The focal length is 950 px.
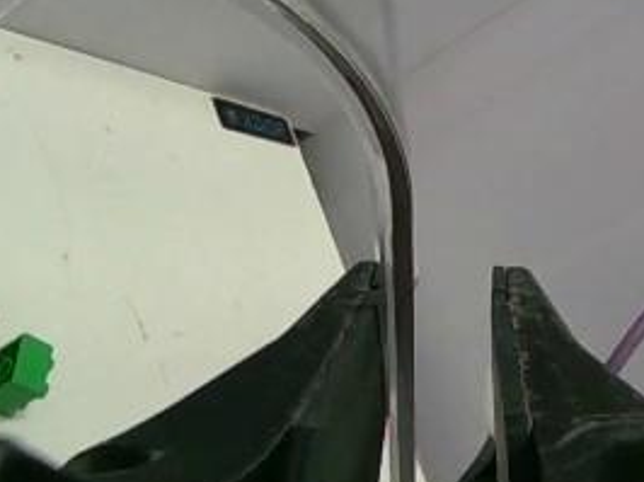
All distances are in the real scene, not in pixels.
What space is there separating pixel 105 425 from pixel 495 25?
0.529 m

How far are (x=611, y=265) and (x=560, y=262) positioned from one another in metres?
0.049

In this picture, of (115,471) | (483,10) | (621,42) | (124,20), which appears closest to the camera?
(115,471)

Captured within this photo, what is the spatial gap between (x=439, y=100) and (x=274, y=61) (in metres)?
0.176

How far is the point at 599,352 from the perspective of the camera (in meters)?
0.823

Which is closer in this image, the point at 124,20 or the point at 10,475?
the point at 10,475

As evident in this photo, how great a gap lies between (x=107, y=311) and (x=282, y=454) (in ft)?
1.914

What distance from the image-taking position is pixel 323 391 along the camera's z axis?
10.2 centimetres

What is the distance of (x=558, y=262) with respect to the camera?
33.61 inches

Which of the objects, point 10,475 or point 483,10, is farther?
point 483,10

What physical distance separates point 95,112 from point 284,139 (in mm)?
241

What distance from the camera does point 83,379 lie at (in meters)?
0.612

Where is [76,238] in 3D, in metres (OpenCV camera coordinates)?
(-0.159, -0.003, 0.662)

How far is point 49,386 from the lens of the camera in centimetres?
59.2

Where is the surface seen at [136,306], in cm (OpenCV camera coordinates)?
(-12.3, 4.3, 67.7)

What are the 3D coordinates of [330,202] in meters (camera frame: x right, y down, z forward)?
(0.011, -0.041, 0.998)

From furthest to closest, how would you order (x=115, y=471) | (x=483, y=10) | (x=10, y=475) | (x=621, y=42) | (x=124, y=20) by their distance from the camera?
1. (x=483, y=10)
2. (x=621, y=42)
3. (x=124, y=20)
4. (x=115, y=471)
5. (x=10, y=475)

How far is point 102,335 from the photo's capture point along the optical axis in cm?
64.2

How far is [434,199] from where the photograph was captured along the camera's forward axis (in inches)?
36.73

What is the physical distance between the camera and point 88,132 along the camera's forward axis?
28.39 inches

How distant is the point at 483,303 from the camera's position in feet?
2.934

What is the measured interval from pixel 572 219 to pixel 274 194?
0.890 ft
